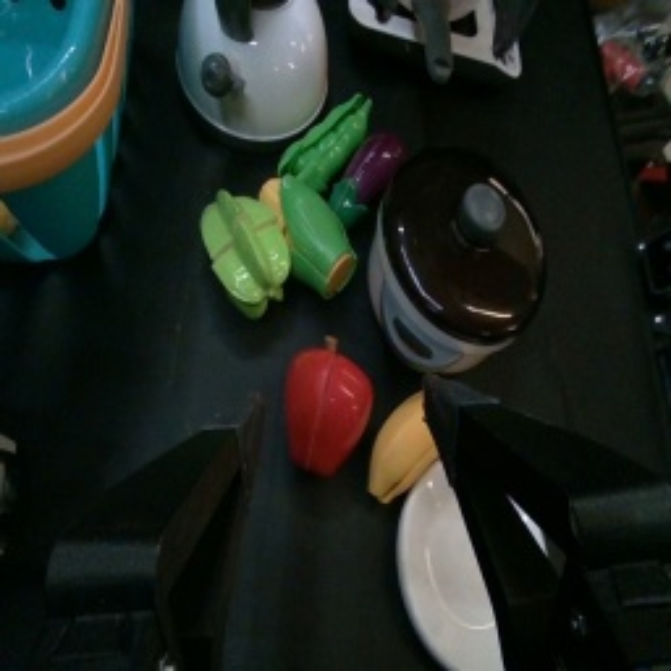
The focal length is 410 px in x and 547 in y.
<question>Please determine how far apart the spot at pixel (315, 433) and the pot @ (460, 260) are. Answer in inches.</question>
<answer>roughly 4.3 inches</answer>
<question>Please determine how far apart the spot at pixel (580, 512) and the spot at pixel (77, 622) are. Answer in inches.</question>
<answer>roughly 3.5 inches</answer>
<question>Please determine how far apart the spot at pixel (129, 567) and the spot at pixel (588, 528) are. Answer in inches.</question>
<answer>roughly 3.1 inches</answer>
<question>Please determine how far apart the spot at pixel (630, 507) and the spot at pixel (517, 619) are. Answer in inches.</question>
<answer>roughly 1.6 inches</answer>
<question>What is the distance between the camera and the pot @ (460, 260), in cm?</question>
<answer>It's roughly 23.3 centimeters from the lens.</answer>
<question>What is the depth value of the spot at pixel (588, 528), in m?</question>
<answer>Somewhere near 0.071 meters.</answer>
